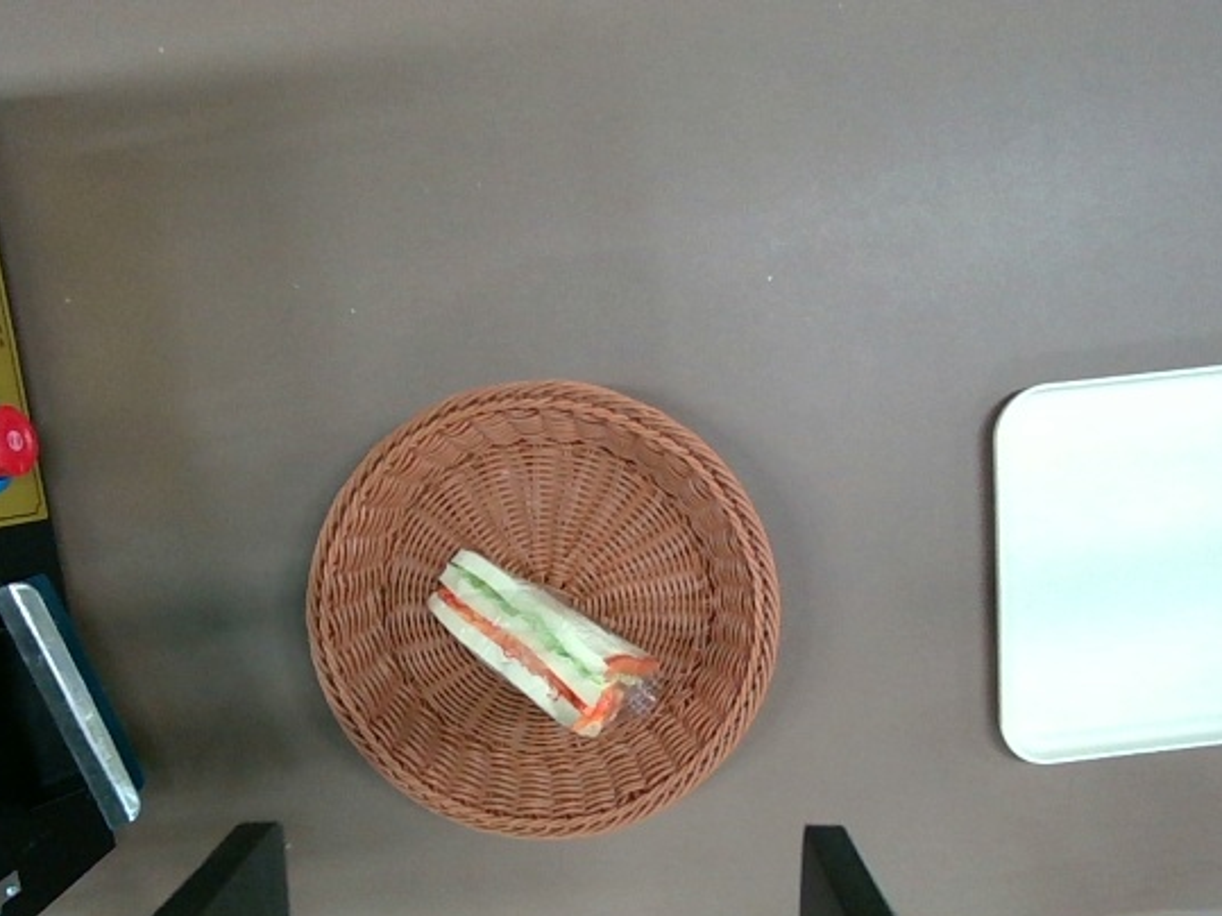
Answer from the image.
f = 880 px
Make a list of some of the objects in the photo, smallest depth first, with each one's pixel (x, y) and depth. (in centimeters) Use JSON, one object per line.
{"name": "wrapped sandwich", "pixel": [581, 674], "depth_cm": 48.7}
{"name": "brown wicker basket", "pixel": [595, 495], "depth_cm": 56.9}

